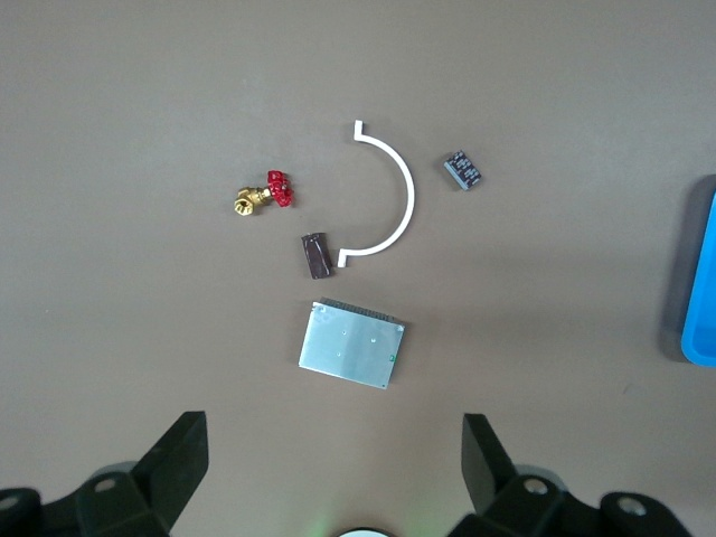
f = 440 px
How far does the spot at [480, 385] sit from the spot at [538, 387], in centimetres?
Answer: 8.6
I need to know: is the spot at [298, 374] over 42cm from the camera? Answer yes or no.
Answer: yes
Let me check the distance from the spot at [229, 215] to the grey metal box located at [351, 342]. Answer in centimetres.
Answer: 25.2
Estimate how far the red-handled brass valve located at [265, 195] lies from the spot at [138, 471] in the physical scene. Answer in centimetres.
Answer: 50.0
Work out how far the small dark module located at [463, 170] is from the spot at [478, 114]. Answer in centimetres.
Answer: 8.2
